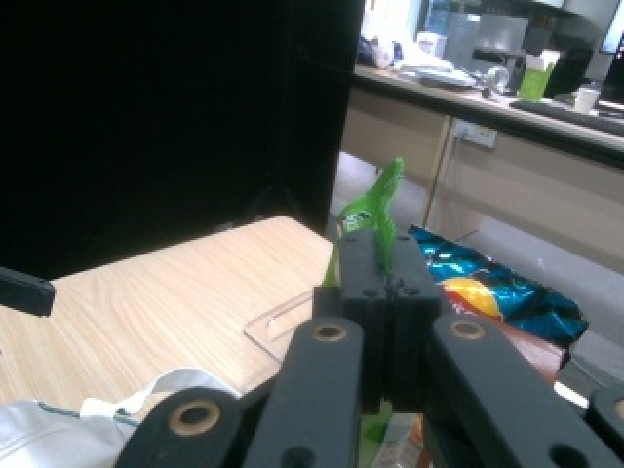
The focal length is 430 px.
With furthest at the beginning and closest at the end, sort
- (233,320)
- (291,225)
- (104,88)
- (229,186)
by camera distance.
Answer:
(229,186), (104,88), (291,225), (233,320)

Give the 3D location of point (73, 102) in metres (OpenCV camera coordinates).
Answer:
(-0.620, -0.343, 1.134)

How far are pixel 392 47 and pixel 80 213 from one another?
1552 millimetres

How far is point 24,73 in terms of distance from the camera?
3.407ft

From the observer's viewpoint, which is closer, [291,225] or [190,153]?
[291,225]

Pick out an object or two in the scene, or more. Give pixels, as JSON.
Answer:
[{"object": "packet", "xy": [375, 209]}]

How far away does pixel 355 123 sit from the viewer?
6.620 ft

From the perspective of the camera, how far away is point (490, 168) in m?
1.61

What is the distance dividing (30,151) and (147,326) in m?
0.85

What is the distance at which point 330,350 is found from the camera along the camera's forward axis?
65 mm

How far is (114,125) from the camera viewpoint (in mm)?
1226

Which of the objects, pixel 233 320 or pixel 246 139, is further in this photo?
pixel 246 139

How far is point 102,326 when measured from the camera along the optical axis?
0.50 meters

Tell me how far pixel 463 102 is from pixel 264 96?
721 millimetres

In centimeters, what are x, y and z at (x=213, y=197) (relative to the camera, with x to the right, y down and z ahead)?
(-35.3, -13.0, 155.7)

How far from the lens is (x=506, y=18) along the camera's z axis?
315.2 centimetres

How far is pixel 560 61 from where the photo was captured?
178.4 centimetres

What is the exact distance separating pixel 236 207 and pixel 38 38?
2.614 feet
